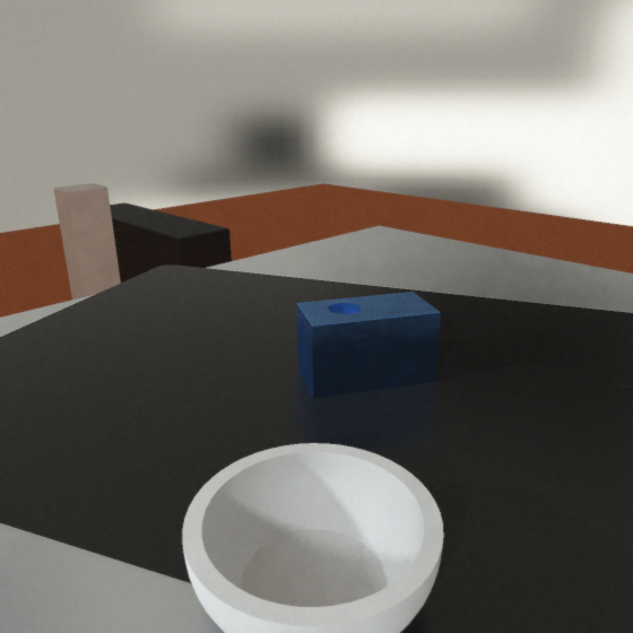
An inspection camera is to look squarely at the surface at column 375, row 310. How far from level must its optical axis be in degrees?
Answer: 90 degrees.
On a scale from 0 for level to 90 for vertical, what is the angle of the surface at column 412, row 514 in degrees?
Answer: 83 degrees.
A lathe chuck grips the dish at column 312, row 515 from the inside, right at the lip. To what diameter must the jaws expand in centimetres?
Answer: 6 centimetres.
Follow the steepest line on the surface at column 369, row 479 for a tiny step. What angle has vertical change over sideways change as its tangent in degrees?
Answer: 83 degrees.
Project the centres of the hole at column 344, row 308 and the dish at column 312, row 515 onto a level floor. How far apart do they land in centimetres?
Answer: 13 centimetres.
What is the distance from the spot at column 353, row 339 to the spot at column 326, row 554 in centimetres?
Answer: 11 centimetres.
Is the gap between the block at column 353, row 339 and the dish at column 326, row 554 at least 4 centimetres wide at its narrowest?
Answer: Yep.
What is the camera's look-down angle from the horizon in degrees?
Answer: 21 degrees.
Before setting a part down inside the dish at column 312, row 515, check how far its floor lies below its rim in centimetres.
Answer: 2 centimetres.
